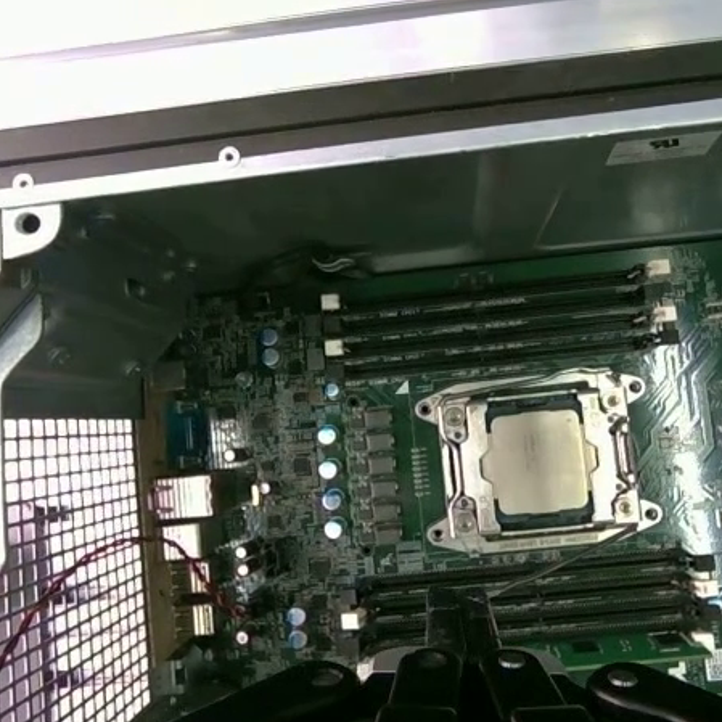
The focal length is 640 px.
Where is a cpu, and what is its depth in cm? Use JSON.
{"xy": [537, 467], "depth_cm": 27.5}
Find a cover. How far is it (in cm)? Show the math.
Position in the image: (534, 391)
Opposite edges: (443, 474), (631, 450)
Span in pixels = √((631 - 443)² + (474 - 450)²) = 190 px
Real span ≈ 8.3 cm
Depth = focal length · real span / span in pixels = 640 · 8.3 / 190 = 28.0 cm
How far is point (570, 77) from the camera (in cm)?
14.2
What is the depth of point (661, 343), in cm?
27.3
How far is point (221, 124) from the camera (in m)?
0.15
